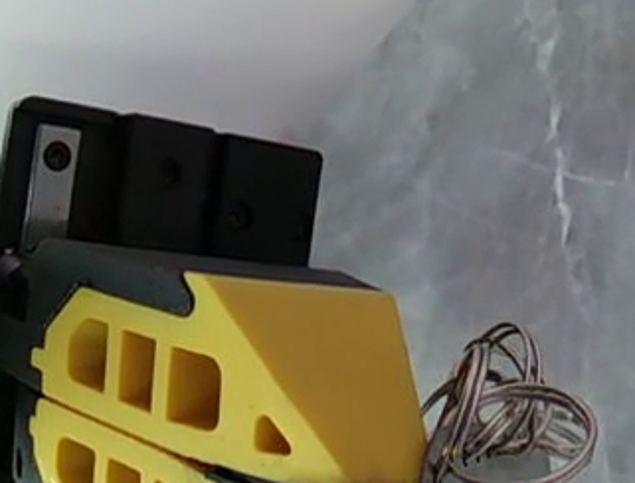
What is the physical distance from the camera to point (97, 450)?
11.7cm

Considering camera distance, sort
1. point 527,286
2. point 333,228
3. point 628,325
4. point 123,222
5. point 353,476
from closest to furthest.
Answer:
point 353,476, point 123,222, point 628,325, point 527,286, point 333,228

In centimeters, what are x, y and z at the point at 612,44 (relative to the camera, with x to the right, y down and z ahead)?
(19.0, -12.8, 51.1)

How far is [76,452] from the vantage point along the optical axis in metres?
0.125

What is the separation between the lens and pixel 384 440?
3.90 inches

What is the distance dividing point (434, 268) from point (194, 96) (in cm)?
29.6

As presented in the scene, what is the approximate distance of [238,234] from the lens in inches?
6.71

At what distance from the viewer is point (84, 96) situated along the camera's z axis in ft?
2.290

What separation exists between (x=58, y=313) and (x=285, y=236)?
0.062 m

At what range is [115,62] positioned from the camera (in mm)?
692

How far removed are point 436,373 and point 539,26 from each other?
254 mm

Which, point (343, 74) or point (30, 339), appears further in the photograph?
point (343, 74)

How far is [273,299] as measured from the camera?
10.6 centimetres

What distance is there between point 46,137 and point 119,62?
56.4 centimetres

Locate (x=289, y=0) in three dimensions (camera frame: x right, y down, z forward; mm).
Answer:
(-26, -207, 707)

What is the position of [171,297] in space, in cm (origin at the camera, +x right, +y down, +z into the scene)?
(-1.9, 0.7, 10.7)

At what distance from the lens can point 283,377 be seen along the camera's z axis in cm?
9.8

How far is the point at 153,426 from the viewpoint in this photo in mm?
109

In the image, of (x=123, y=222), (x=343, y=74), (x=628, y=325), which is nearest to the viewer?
(x=123, y=222)

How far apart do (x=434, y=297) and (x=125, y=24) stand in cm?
34.9

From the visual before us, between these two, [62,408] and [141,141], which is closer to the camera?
[62,408]

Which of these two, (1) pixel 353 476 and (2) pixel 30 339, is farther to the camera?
(2) pixel 30 339

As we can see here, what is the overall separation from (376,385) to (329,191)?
575 millimetres
